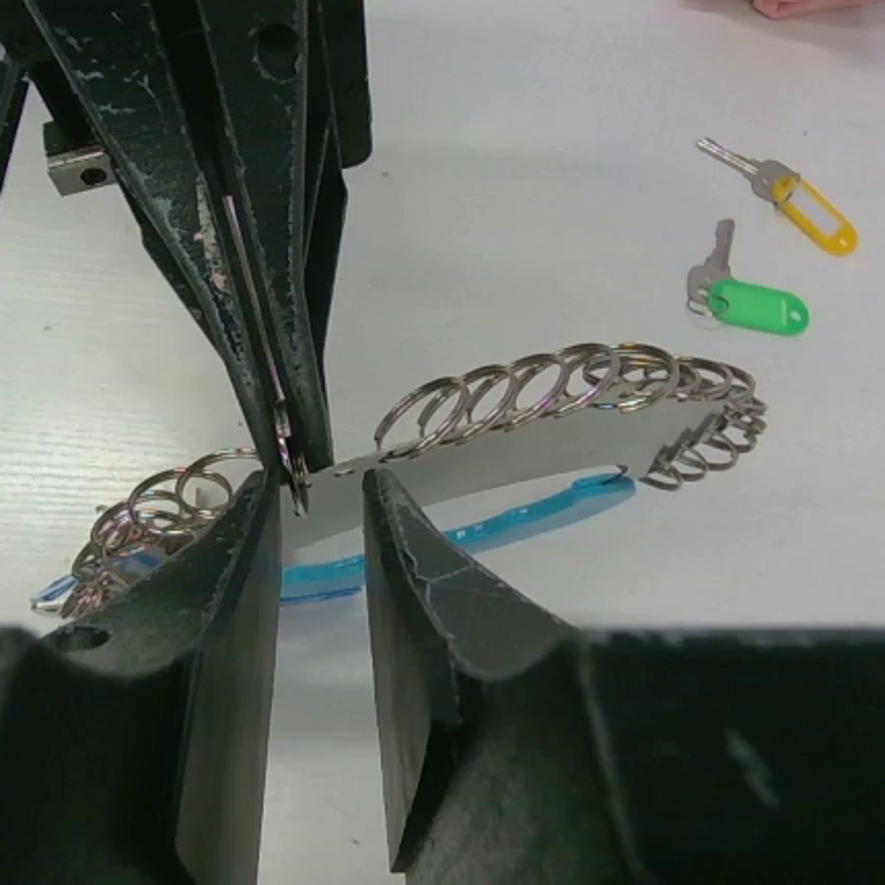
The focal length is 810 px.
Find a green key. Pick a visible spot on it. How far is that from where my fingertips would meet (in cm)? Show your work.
Where the fingertips would meet: pixel (323, 484), depth ≈ 14.9 cm
Green key: pixel (741, 303), depth ≈ 36.4 cm
Forward = object depth − fingertip depth = 36.4 − 14.9 = 21.5 cm
Right of the fingertips ≈ 18.8 cm
Down from the fingertips ≈ -5.8 cm
Total distance = √(forward² + right² + down²) = √(21.5² + 18.8² + (-5.8)²) = 29.1 cm
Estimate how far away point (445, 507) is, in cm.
31.9
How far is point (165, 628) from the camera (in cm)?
7.7
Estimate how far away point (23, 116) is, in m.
0.377
